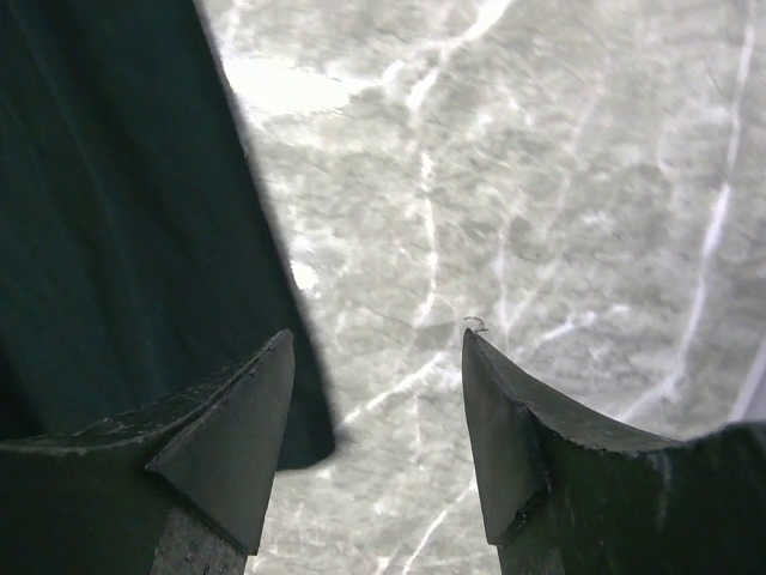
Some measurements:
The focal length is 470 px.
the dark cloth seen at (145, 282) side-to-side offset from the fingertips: 5 in left
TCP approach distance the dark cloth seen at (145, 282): 3 in
